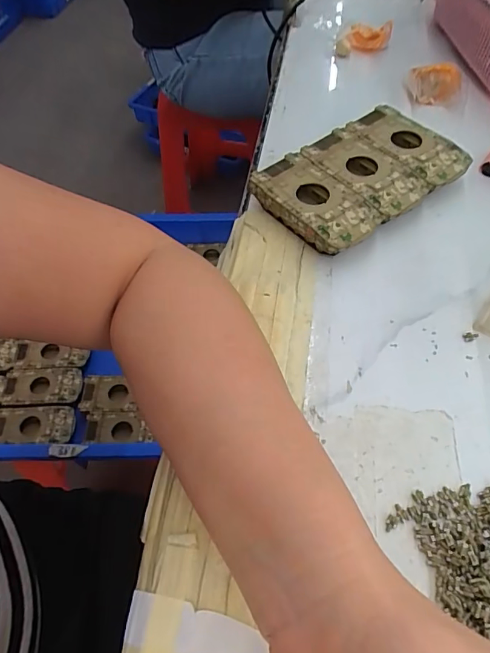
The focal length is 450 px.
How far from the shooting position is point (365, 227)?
1.048 feet

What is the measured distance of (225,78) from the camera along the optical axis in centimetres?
80.1

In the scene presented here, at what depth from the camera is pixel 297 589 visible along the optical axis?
0.15 m

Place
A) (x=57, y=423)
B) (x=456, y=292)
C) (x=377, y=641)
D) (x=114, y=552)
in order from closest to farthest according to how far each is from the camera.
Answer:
(x=377, y=641)
(x=456, y=292)
(x=114, y=552)
(x=57, y=423)

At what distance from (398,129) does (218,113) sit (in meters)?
0.63

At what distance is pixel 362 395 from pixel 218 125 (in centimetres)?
88.8

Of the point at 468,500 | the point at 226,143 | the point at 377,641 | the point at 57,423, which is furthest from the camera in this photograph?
the point at 226,143

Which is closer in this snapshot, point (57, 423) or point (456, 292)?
point (456, 292)

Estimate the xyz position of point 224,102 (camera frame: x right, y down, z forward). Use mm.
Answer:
(-38, -426, 864)

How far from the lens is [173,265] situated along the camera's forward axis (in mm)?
263

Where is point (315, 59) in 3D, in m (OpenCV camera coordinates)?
(0.074, -0.281, 0.479)

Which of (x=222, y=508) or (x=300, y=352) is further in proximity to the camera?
(x=300, y=352)

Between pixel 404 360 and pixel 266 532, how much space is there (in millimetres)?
161

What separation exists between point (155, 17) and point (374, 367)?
31.47 inches

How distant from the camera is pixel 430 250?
12.90 inches

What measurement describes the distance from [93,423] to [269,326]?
35.2 centimetres

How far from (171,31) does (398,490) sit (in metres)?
0.86

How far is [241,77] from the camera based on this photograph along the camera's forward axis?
79.6 centimetres

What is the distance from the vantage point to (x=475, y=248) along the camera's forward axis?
0.33m

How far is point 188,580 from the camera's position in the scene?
217 millimetres

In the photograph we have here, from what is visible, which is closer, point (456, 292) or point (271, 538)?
point (271, 538)

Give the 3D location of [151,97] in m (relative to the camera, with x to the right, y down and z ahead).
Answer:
(-0.297, -0.726, 1.443)

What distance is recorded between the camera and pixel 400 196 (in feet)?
1.09
